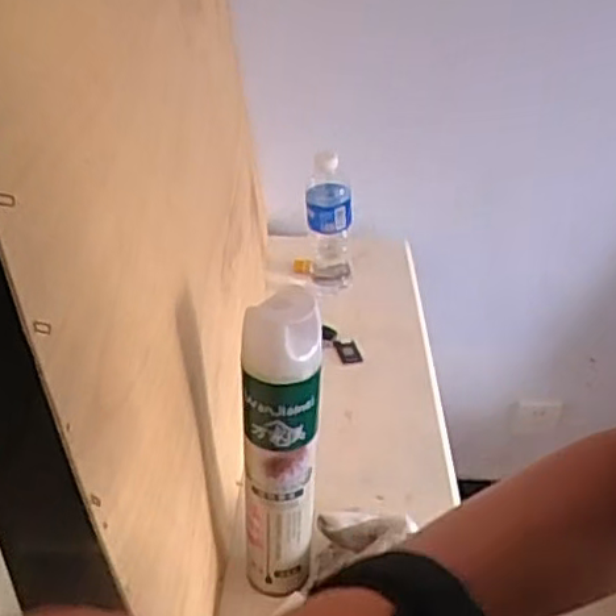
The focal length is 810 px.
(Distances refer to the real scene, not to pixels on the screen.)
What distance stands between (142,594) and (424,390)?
61.9 cm

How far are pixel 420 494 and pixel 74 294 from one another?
59.1 centimetres

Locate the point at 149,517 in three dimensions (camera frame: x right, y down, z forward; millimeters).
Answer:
(-108, 144, 552)

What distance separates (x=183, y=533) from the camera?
2.094ft

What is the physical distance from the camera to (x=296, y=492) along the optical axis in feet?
2.350

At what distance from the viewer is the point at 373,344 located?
1154 mm

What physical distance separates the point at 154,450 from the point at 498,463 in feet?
4.375

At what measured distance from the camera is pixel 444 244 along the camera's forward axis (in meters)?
1.425

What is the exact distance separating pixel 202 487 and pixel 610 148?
2.792 ft

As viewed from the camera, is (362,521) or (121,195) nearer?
(121,195)

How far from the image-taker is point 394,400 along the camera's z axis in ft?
3.491

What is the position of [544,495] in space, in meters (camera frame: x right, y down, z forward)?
(0.104, 0.083, 0.355)

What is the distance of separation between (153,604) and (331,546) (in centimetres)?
30.9

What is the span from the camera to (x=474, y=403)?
1773 millimetres

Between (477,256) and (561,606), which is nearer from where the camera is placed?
(561,606)

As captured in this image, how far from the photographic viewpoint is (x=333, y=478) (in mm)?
923

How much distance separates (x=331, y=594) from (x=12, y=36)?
0.860 ft

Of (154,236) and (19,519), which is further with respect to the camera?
(19,519)

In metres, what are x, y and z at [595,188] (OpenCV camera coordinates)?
(0.465, -0.192, 1.314)

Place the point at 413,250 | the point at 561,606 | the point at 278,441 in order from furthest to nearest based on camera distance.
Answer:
the point at 413,250 → the point at 278,441 → the point at 561,606

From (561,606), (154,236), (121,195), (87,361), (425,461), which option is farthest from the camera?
(425,461)

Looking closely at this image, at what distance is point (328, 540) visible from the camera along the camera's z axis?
82.7 centimetres

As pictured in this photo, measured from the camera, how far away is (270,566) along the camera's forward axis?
2.546ft
